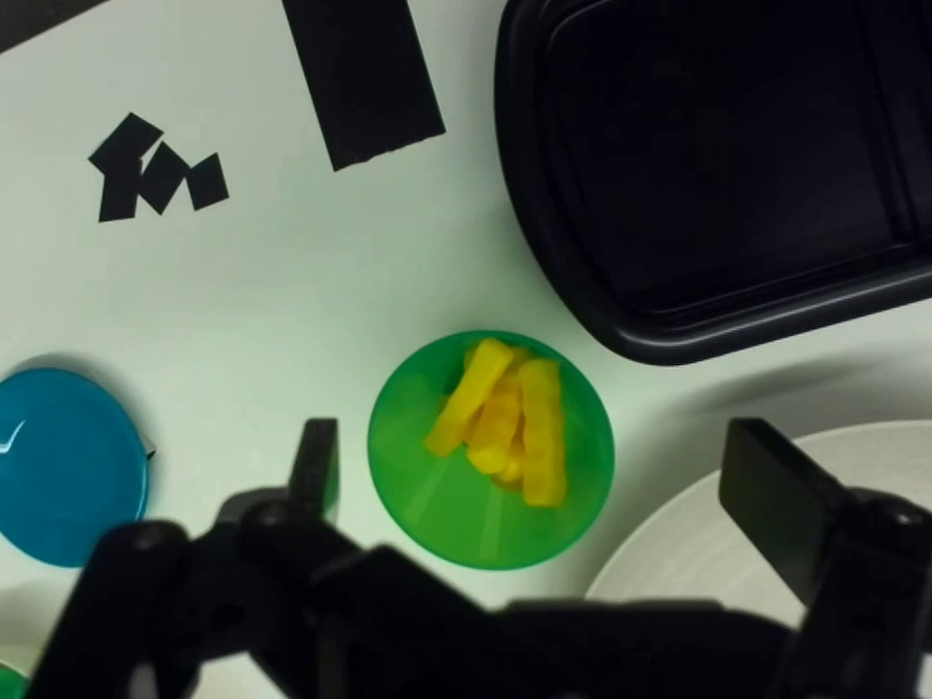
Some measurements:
The black tray is how far from the camera, in centimeters? 27 centimeters
How wide is the green cup where the fingers would close on it, in centimeters? 8 centimeters
Need the closer of the blue disc and the pale plate to the camera. the pale plate
